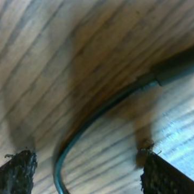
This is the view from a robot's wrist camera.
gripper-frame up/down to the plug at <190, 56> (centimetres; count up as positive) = 5.6
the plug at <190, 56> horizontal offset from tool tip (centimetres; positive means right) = 4.1
